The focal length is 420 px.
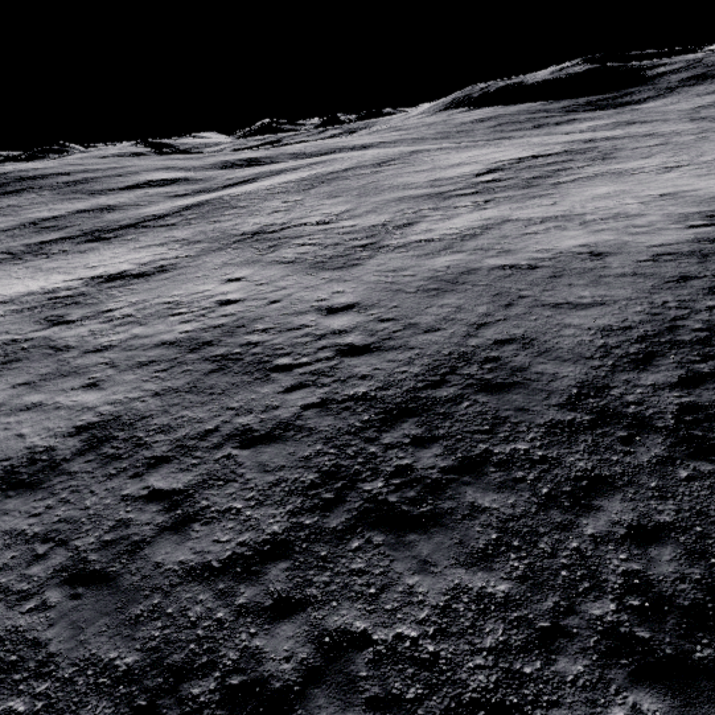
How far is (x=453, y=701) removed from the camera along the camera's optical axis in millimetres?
5230

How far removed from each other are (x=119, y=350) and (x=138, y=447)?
676 centimetres

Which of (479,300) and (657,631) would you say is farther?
(479,300)

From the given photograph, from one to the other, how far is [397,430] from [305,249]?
51.0 ft

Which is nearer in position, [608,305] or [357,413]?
[357,413]

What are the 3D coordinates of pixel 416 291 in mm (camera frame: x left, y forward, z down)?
(-2093, 15130, -2304)

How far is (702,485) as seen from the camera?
278 inches

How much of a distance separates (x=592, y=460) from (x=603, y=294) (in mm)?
6533

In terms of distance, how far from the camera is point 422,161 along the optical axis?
43521mm

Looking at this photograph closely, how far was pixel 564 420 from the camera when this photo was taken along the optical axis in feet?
28.7

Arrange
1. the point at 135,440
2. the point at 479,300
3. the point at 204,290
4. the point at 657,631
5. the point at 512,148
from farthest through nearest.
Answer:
the point at 512,148 > the point at 204,290 > the point at 479,300 > the point at 135,440 > the point at 657,631

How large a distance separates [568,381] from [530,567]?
15.5 ft

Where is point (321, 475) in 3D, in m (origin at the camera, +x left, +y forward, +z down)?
(0.75, 8.70, 2.47)

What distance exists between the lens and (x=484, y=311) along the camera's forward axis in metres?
13.0

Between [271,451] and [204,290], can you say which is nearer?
[271,451]

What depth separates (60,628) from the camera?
676cm

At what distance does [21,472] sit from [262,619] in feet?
25.6

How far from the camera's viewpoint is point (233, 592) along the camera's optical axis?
6.86 metres

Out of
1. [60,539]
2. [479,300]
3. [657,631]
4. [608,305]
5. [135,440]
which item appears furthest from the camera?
[479,300]

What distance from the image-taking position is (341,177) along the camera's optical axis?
4251 cm

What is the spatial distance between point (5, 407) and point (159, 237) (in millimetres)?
24504

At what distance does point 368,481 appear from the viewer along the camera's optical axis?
836cm

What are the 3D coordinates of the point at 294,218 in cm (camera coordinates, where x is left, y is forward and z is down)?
(445, 3020, -963)
